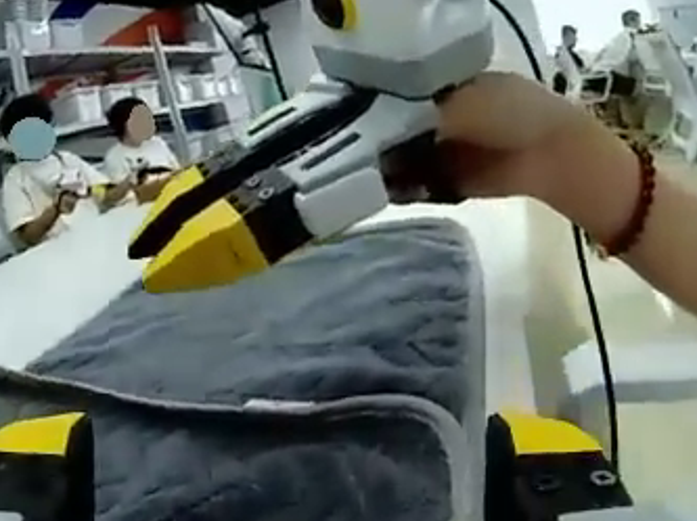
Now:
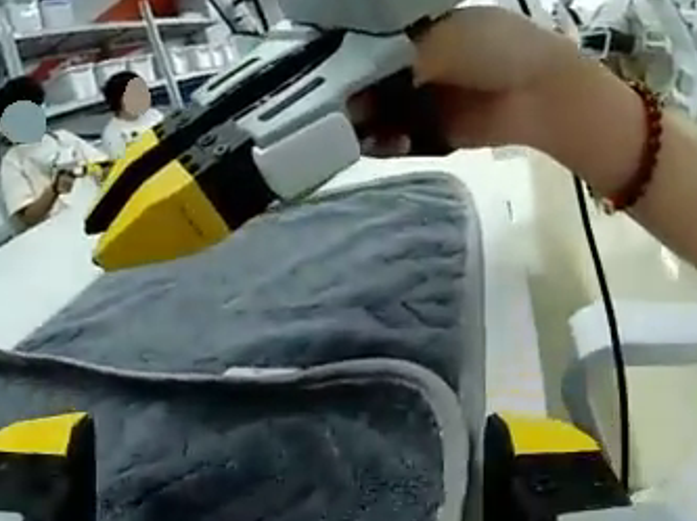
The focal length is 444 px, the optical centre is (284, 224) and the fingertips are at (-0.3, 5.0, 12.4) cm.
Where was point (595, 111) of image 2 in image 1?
[596, 168]
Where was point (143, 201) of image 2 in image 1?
[194, 234]
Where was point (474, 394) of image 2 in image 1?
[476, 423]
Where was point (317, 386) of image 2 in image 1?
[335, 418]
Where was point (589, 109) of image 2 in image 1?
[590, 166]
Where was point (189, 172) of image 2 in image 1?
[237, 211]
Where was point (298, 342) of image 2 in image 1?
[310, 377]
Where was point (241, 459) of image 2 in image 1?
[263, 483]
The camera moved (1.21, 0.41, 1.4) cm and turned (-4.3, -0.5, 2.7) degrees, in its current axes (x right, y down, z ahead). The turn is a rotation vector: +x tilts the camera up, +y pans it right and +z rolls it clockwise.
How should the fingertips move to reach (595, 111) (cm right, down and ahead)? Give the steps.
Same point in image 1: (596, 168)
Lens distortion: too large to triangulate
Depth ≈ 16.2 cm
Right of the camera ≈ 14.3 cm
Down from the camera ≈ -5.2 cm
Offset = (right, down, depth) - fingertips = (14.3, -5.2, 16.2) - (-0.3, 5.0, 12.4) = (14.6, -10.2, 3.8) cm
Between the fingers? no
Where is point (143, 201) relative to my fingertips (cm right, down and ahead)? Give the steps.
Same point in image 1: (194, 234)
Lens distortion: too large to triangulate
Depth ≈ 14.1 cm
Right of the camera = (x - centre x) · depth / focal length = (143 - 284) · 14.1 / 444 = -4.5 cm
Down from the camera = (y - centre y) · depth / focal length = (201 - 224) · 14.1 / 444 = -0.7 cm
Offset = (right, down, depth) - fingertips = (-4.5, -0.7, 14.1) - (-0.3, 5.0, 12.4) = (-4.2, -5.7, 1.7) cm
Between the fingers? no
